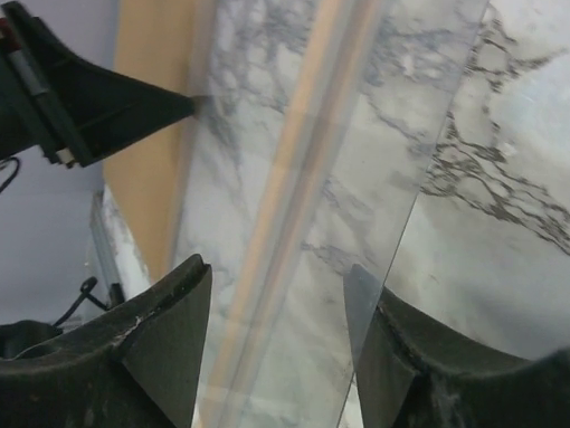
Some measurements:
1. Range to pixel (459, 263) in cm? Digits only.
15.2
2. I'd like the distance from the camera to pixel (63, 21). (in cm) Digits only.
54.7
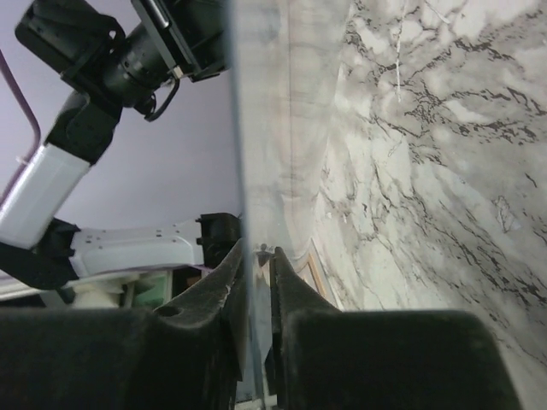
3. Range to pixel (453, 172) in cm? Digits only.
12.5
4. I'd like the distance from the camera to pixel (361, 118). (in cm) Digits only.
19.6
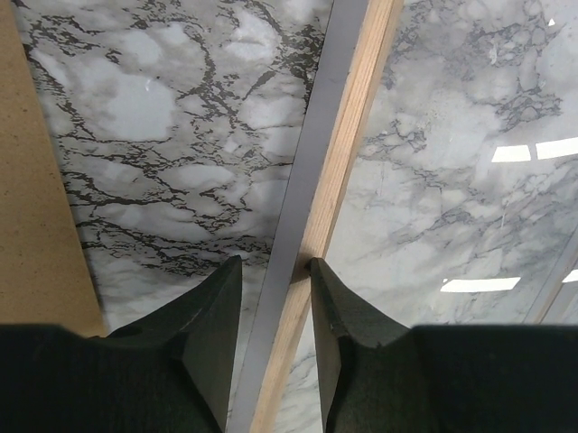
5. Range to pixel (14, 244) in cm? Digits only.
11.0
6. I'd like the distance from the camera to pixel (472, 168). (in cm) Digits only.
21.0
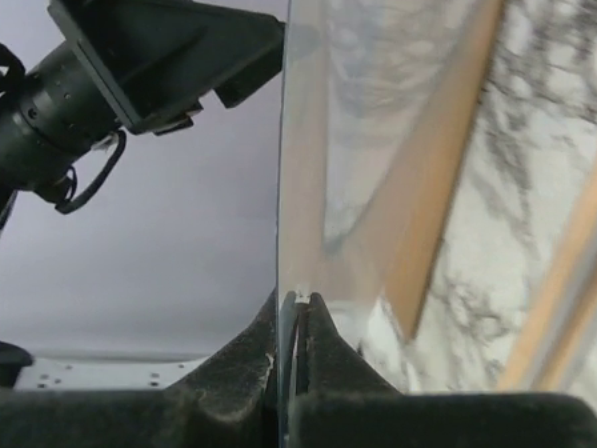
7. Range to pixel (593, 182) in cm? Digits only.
21.8
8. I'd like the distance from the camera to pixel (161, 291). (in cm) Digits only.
82.8
